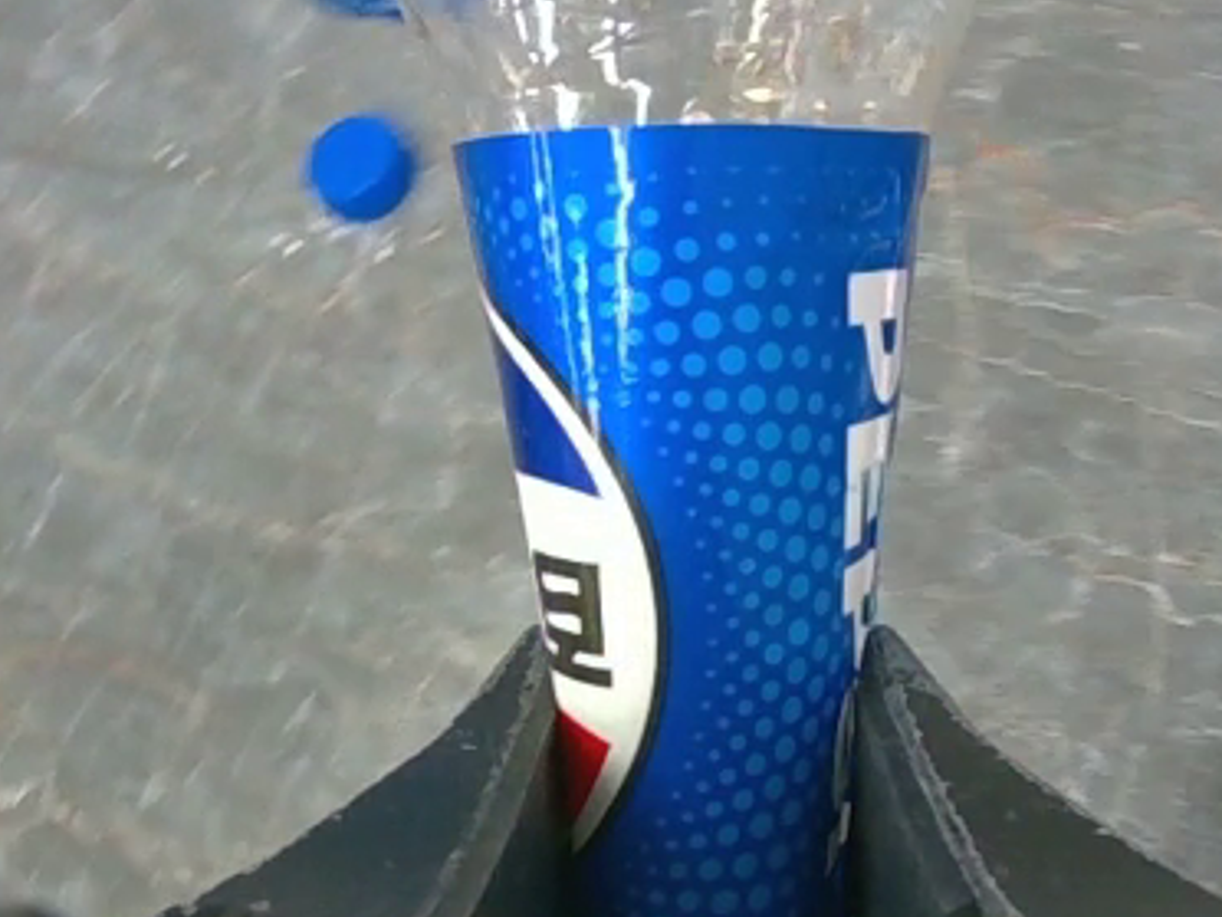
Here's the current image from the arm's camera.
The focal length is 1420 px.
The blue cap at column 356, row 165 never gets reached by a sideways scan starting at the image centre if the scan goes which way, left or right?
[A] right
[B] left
[A]

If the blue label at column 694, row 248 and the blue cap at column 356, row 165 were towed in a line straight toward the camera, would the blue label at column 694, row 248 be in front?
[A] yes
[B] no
[A]

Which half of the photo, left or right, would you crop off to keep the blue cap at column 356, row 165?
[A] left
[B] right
[B]

